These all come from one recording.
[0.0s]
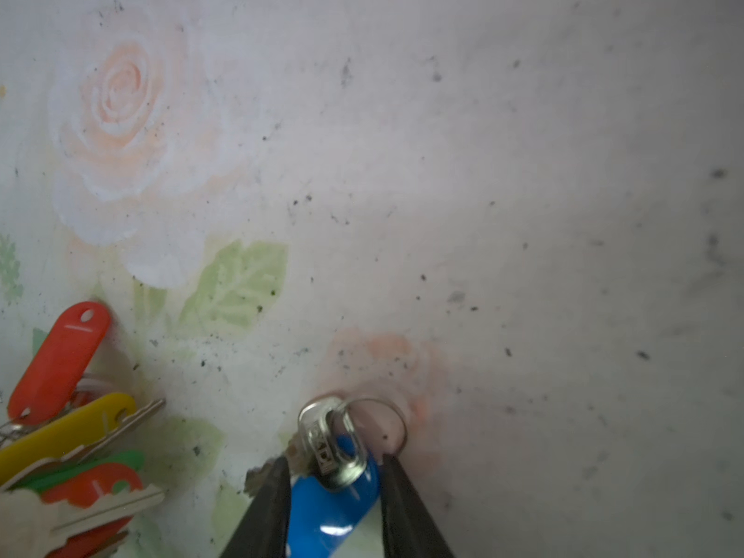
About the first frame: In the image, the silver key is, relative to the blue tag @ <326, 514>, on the left.
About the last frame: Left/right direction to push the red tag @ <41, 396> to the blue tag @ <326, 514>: right.
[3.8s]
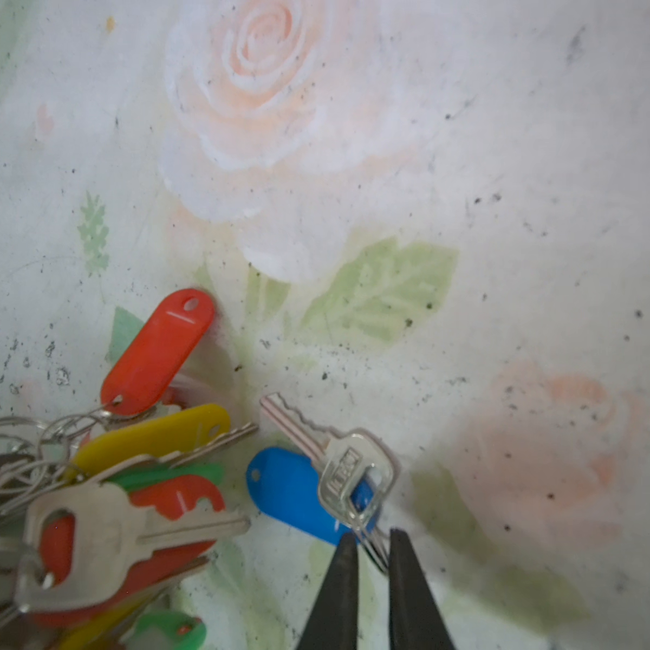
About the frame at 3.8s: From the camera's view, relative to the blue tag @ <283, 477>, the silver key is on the left.
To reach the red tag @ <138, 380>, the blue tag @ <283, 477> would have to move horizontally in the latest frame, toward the left.
